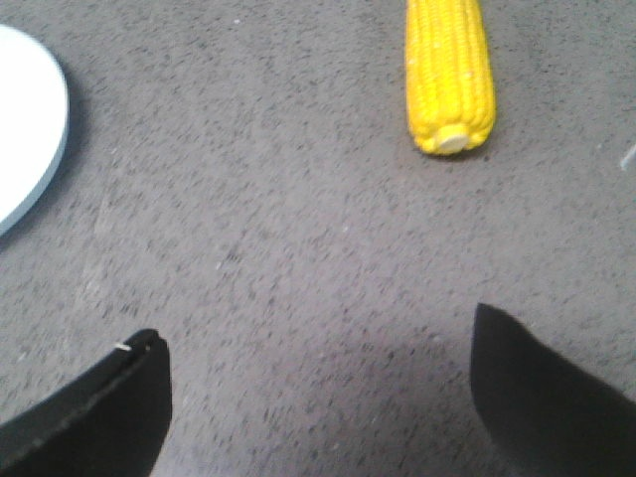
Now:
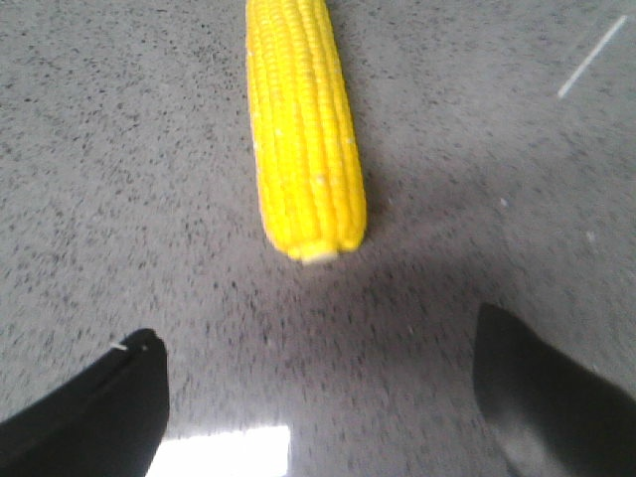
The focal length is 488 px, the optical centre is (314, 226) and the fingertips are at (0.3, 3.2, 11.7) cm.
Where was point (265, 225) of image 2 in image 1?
[412, 114]
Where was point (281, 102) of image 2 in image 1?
[439, 27]
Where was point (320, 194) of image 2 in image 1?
[466, 83]
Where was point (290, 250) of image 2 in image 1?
[425, 142]
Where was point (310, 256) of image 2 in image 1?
[447, 138]
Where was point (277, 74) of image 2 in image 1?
[437, 11]
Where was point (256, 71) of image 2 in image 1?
[419, 12]
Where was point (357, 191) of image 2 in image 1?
[491, 92]
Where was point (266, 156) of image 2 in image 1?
[422, 64]
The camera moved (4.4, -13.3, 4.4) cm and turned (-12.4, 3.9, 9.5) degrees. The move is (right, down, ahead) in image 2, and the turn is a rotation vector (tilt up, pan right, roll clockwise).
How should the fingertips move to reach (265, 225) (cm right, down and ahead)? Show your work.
Same point in image 1: (412, 114)
Lens distortion: small
Corrected for the turn = (412, 114) rotated by (12.4, -3.9, -9.5) degrees = (354, -16)
Parallax in y = -16 - 225 = -241 px
Pixels from centre = -16 - 226 = -242 px
Depth = (focal length * move down - pixels from centre * move ahead) / parallax = (488 * (-13.3) - (-242) * 4.4) / (-241) = (-6490.4 - (-1064.8)) / (-241) = -5425.6 / (-241) = 22.5 cm
Right of the camera = (x - centre x) * depth / focal length = (265 - 314) * 22.5 / 488 = -2.3 cm
Down from the camera = (y - centre y) * depth / focal length = (225 - 226) * 22.5 / 488 = 0.0 cm
Offset = (right, down, depth) - fingertips = (-2.3, 0.0, 22.5) - (0.3, 3.2, 11.7) = (-2.6, -3.2, 10.8) cm
Would closing now pinch that exact spot? no
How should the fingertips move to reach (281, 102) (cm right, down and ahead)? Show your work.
Same point in image 1: (439, 27)
Lens distortion: small
Corrected for the turn = (439, 27) rotated by (12.4, -3.9, -9.5) degrees = (370, -124)
Parallax in y = -124 - 102 = -226 px
Pixels from centre = -124 - 226 = -350 px
Depth = (focal length * move down - pixels from centre * move ahead) / parallax = (488 * (-13.3) - (-350) * 4.4) / (-226) = (-6490.4 - (-1540)) / (-226) = -4950.4 / (-226) = 21.9 cm
Right of the camera = (x - centre x) * depth / focal length = (281 - 314) * 21.9 / 488 = -1.5 cm
Down from the camera = (y - centre y) * depth / focal length = (102 - 226) * 21.9 / 488 = -5.6 cm
Offset = (right, down, depth) - fingertips = (-1.5, -5.6, 21.9) - (0.3, 3.2, 11.7) = (-1.8, -8.8, 10.2) cm
Would closing now pinch that exact spot? no
